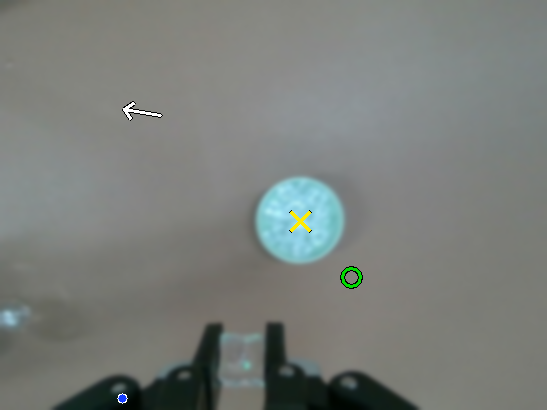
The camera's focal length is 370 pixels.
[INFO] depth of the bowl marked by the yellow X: 58.6 cm
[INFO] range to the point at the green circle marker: 63.4 cm
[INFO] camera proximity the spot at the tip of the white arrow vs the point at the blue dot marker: The point at the blue dot marker
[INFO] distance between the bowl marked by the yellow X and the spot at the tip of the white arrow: 34.9 cm
